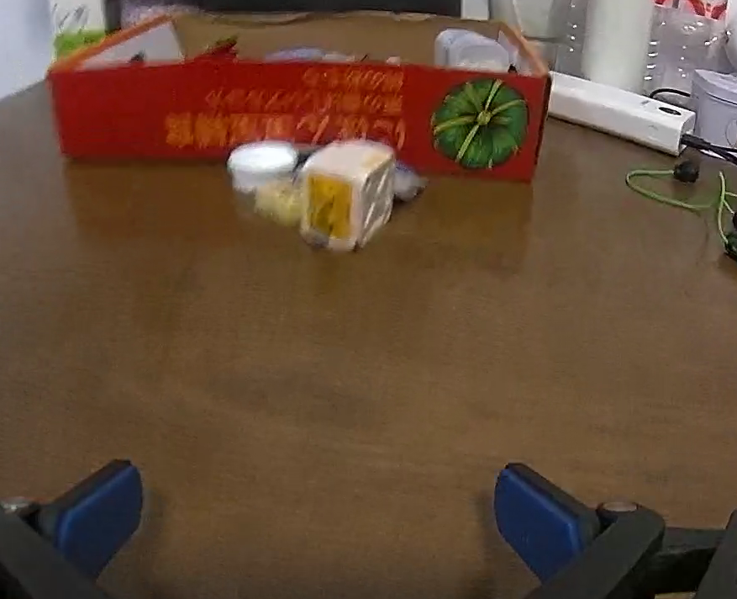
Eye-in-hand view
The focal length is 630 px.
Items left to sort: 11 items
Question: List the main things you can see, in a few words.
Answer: Open box, small items, power strip, green cord, bottles, gripper jaws

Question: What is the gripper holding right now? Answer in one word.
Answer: Nothing

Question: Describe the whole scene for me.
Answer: A brown tabletop stretches out in front of a gripper with two blue-padded jaws. Toward the back is an open cardboard box with upside-down printing and a picture of a green vegetable, with a few small items in front of it. Off to the right are a white power strip, a green cord and some clear plastic bottles.

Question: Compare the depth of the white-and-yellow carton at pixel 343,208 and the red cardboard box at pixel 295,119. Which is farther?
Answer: the red cardboard box

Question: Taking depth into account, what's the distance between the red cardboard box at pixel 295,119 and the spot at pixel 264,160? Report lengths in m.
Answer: around 0.036 m

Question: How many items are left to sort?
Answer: 11 items

